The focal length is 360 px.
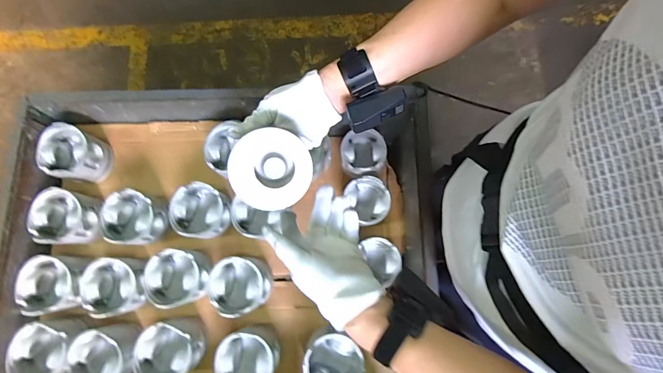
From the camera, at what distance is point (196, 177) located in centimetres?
70.2

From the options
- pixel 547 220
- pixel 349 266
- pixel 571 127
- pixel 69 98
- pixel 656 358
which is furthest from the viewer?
pixel 69 98

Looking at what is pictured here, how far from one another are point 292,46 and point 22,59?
0.997 m

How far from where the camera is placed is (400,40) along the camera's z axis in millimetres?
394

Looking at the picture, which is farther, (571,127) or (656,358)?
(571,127)

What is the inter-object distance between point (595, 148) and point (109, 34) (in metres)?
1.660

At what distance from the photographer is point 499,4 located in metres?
0.363

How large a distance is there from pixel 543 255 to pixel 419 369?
0.146 m

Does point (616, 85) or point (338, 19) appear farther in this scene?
point (338, 19)

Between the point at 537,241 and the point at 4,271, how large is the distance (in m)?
0.777

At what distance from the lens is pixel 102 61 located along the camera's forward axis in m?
1.344

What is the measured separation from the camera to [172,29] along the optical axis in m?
1.403

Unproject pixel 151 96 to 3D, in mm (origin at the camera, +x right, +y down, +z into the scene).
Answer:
(-322, -161, 638)

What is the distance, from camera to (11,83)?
52.61 inches

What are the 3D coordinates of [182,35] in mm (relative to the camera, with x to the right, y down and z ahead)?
(-589, -599, 1414)

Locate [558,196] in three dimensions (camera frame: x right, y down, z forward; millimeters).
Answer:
(148, 7, 234)

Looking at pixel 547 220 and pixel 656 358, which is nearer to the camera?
pixel 656 358

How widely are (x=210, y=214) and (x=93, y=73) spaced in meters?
1.154

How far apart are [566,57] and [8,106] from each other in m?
2.072

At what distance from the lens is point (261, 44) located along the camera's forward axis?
141.4 centimetres

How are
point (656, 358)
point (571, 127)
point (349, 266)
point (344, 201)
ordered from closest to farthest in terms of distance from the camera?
point (656, 358), point (571, 127), point (349, 266), point (344, 201)

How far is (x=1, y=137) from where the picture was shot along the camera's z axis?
132.8cm

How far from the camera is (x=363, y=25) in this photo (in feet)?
4.596
